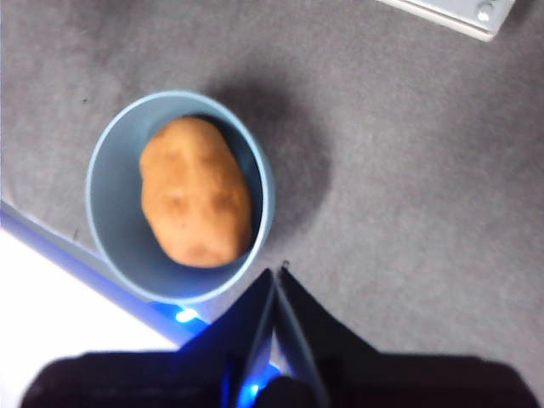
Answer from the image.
What's the distance from my viewpoint to the bowl seen at (115, 205) in inches? Round it. Digits only.
Answer: 10
How long would a straight line from point (338, 15) to point (249, 234) be in inches? Round it. Digits only.
Answer: 6
How far away does point (441, 281) sit from the point where this was shot in inches? Round it. Digits only.
Answer: 9
